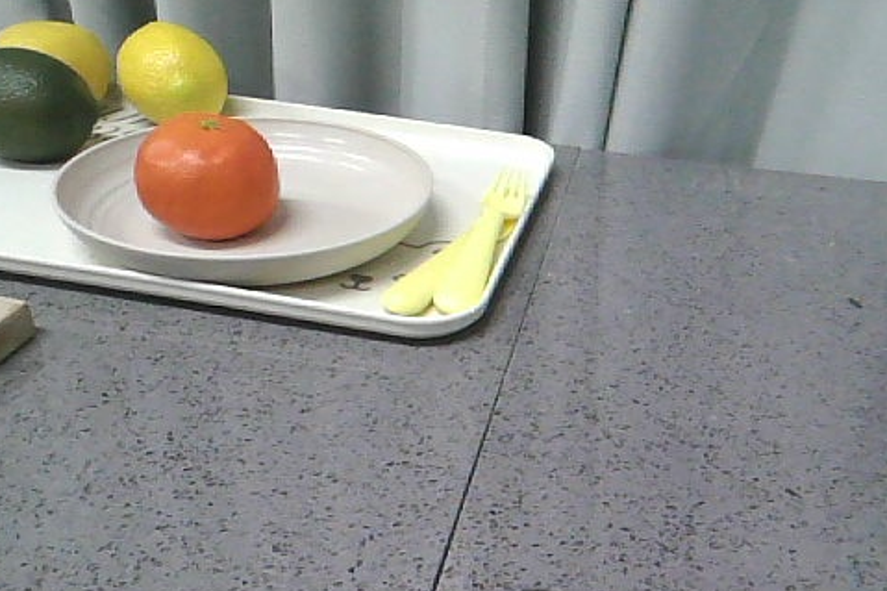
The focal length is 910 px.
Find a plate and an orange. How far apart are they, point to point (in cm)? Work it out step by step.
Plate: pixel (354, 189), depth ≈ 55.8 cm
Orange: pixel (206, 169), depth ≈ 45.4 cm
Offset in the image plane ≈ 5.8 cm
Depth offset = 55.8 - 45.4 = 10.4 cm
Total distance = sqrt(offset in the image plane^2 + depth offset^2) = sqrt(5.8^2 + 10.4^2) = 11.9 cm
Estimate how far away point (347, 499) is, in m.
0.338
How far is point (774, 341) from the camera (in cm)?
45.3
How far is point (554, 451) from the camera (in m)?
0.370
